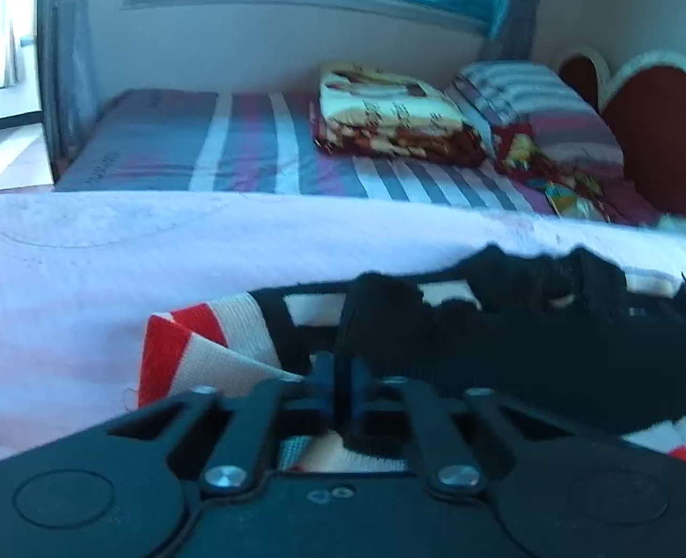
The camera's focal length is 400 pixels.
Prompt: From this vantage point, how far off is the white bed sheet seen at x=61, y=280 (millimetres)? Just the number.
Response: 186

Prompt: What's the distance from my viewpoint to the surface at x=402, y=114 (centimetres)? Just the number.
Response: 99.1

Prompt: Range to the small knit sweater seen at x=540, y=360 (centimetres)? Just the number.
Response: 18.1

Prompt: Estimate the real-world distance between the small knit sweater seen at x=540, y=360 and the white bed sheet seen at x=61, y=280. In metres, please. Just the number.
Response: 0.267

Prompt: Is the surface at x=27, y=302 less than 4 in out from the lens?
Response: nope

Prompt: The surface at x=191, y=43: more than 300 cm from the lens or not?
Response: nope

